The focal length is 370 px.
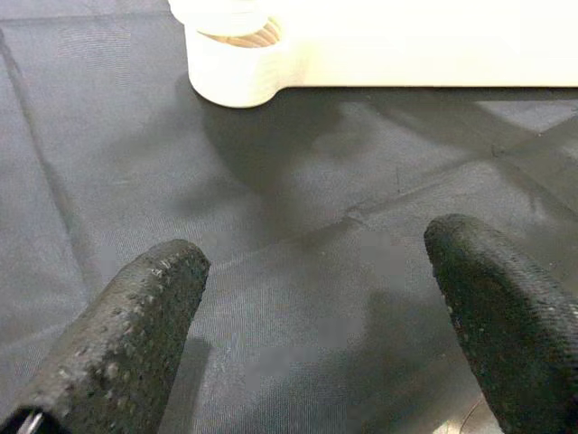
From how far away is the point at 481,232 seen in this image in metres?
0.084

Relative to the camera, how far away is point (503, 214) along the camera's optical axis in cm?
22.9

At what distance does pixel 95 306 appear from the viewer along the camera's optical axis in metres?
0.067

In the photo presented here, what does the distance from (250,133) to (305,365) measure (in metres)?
0.134

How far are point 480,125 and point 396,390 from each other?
0.216m

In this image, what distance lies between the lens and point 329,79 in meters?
0.249

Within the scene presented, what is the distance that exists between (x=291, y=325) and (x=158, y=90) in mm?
161

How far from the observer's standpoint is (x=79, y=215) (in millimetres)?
160

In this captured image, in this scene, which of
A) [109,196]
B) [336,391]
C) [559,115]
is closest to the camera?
[336,391]

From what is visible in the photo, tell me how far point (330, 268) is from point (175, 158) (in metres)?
0.099

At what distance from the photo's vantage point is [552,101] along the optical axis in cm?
32.3

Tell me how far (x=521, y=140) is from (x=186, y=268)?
0.942ft

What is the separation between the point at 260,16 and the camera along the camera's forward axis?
0.203 metres

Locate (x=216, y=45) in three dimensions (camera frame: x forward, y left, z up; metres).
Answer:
(0.195, 0.042, 0.092)

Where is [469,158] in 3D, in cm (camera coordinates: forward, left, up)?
(25.3, -12.1, 4.1)

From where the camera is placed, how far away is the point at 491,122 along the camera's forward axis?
0.286 metres

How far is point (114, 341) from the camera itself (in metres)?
0.060

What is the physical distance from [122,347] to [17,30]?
25.5 centimetres

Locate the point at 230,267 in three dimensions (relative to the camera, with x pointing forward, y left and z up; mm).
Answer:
(164, 28, -22)

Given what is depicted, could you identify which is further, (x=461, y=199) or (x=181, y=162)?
(x=461, y=199)

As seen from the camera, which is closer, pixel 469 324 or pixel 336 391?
pixel 469 324

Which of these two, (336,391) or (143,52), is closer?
(336,391)

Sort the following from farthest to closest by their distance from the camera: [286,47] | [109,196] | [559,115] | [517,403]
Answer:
[559,115] → [286,47] → [109,196] → [517,403]
